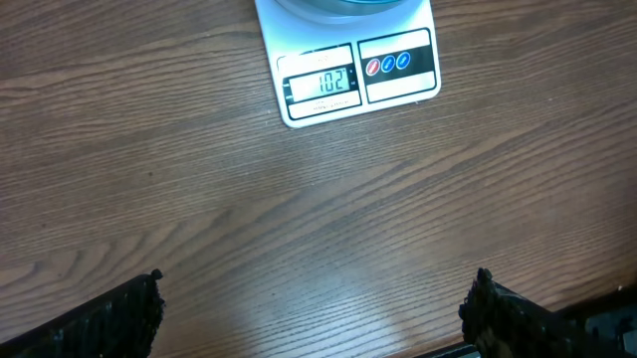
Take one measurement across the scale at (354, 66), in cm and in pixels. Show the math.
Real size ≈ 15.3 cm
Opposite edges: (270, 65), (434, 30)
Size in pixels = √((434 - 270)² + (65 - 30)²) = 168 px
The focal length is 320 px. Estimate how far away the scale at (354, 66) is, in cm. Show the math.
Depth = focal length · real size / size in pixels = 320 · 15.3 / 168 = 29.1 cm
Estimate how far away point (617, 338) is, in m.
0.33
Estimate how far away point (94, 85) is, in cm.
28.9
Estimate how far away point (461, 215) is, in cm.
33.3
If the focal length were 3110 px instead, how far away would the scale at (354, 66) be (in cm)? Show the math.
Depth = focal length · real size / size in pixels = 3110 · 15.3 / 168 = 283.2 cm
